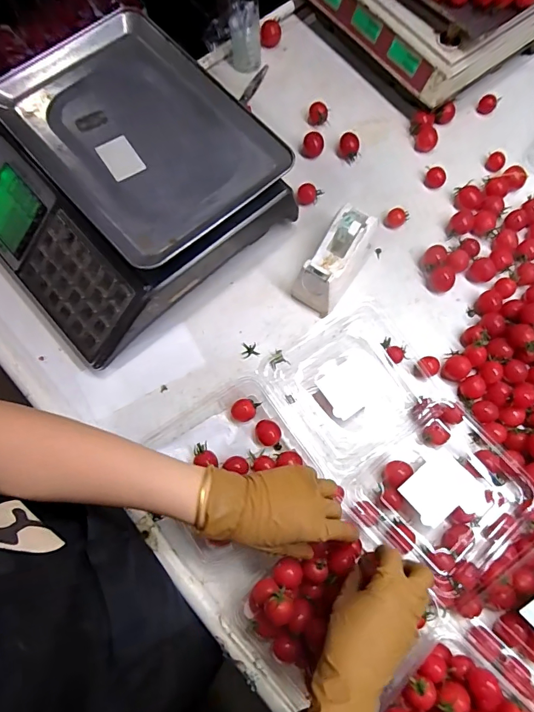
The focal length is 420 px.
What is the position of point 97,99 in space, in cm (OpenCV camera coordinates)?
(-21.4, -31.9, 58.2)

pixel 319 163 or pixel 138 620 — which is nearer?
pixel 138 620

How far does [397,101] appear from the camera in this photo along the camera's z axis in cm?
69.3

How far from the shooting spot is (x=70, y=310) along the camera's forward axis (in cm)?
54.8

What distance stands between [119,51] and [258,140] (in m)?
0.23

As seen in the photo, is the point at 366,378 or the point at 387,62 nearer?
the point at 366,378

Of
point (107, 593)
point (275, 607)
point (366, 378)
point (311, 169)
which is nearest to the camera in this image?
point (107, 593)

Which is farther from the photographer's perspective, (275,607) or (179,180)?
(179,180)

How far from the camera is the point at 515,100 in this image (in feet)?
2.25

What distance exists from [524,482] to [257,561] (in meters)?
0.33

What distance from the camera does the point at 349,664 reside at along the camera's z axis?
0.31m

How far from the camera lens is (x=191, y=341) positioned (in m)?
0.58

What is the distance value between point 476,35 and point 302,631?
77.7 cm

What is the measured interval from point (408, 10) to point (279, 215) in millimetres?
358

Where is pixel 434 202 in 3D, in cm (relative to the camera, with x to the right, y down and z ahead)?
(25.1, -22.3, 64.5)

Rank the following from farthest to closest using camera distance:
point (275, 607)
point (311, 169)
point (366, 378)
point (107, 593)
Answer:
point (311, 169), point (366, 378), point (275, 607), point (107, 593)

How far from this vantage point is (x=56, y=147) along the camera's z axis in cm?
55.2

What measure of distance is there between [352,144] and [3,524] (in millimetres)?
646

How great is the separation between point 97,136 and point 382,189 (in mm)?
394

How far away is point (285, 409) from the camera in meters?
0.54

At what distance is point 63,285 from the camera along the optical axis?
55.0 centimetres

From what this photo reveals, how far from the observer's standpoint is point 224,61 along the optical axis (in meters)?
0.74

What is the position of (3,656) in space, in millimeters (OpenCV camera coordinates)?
(-134, 155, 204)
